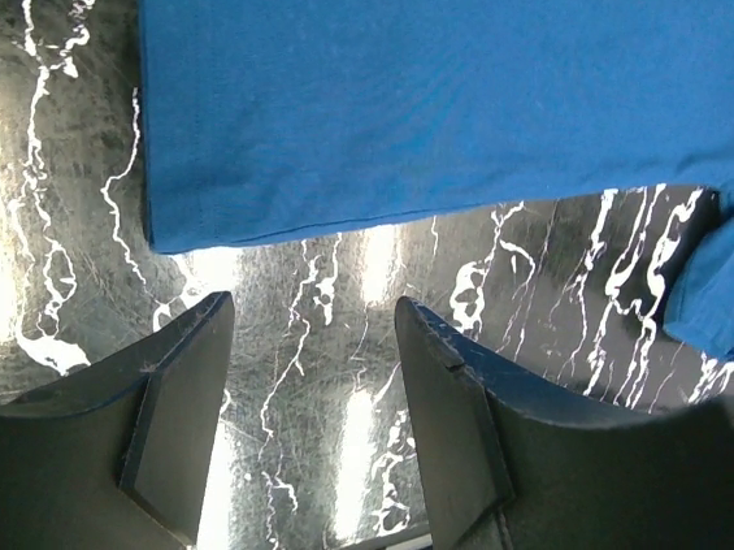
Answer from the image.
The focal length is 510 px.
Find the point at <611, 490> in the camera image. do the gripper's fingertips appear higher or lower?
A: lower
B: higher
B
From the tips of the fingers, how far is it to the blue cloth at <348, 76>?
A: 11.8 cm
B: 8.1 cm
A
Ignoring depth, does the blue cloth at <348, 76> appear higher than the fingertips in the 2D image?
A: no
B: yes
B
